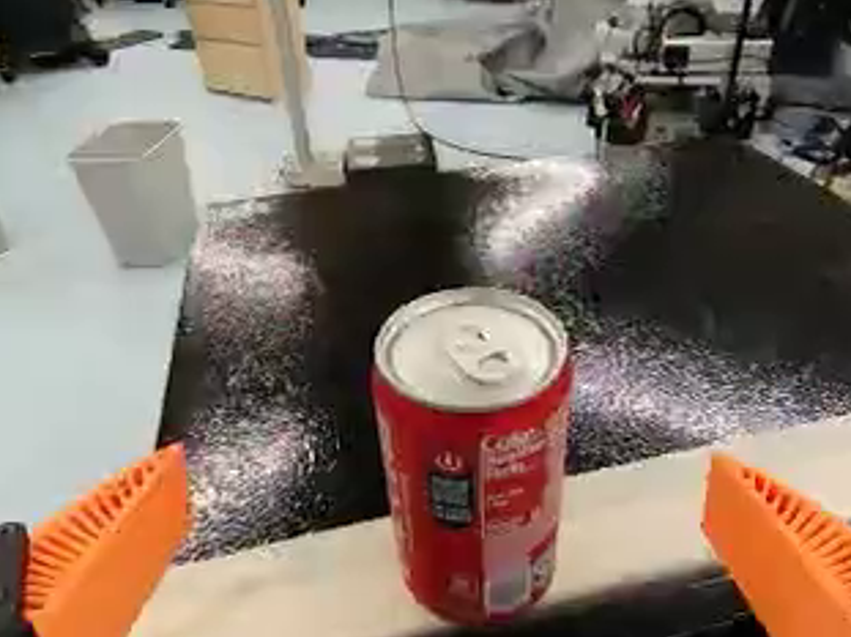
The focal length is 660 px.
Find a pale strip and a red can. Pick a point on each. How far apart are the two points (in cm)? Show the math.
Pale strip: pixel (321, 600), depth ≈ 24.4 cm
Red can: pixel (472, 367), depth ≈ 17.7 cm
Gap across the image ≈ 10.7 cm
Depth gap = 24.4 - 17.7 = 6.7 cm
Straight-line distance = √(gap across the image² + depth gap²) = √(10.7² + 6.7²) = 12.6 cm
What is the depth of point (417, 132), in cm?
305.6
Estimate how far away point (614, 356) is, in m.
0.346
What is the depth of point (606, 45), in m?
2.400
